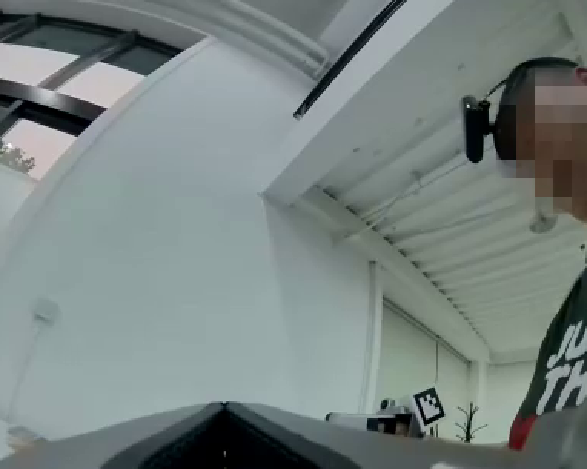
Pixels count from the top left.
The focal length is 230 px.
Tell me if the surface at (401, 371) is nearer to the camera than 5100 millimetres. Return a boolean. true
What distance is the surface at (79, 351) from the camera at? 589 millimetres
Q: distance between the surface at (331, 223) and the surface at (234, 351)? 1177 millimetres
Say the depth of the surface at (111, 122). 1155 millimetres
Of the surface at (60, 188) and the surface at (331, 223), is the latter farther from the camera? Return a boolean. true
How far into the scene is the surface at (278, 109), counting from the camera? 2345 millimetres
